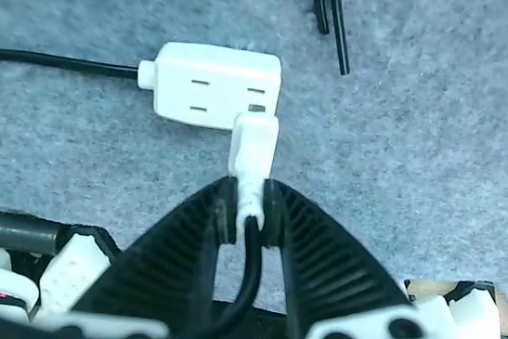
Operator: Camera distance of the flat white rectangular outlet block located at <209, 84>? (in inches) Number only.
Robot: 6.5
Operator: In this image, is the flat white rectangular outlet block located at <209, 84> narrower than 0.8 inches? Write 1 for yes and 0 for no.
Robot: 0
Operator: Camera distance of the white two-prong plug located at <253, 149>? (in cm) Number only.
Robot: 13.9
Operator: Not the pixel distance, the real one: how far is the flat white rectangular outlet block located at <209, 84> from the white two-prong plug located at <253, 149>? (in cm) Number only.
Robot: 4.1
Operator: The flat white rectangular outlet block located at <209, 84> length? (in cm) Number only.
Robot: 5.8
